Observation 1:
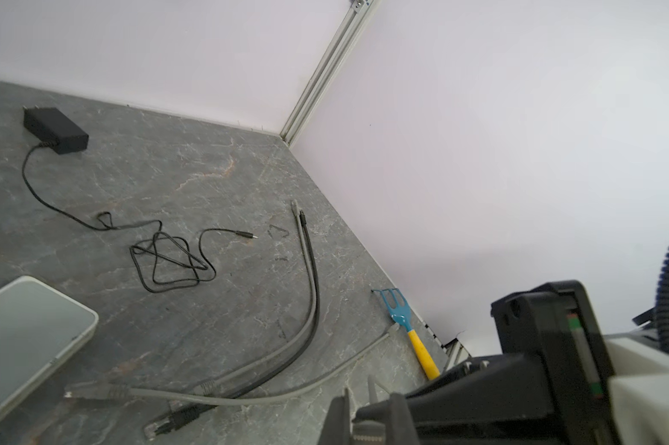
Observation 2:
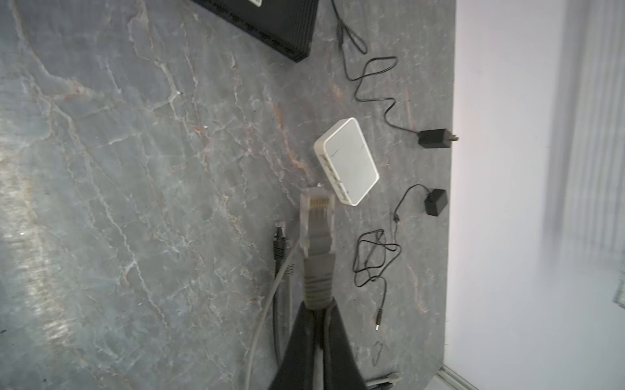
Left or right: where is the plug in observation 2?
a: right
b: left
a: right
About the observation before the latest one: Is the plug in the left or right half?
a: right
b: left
b: left
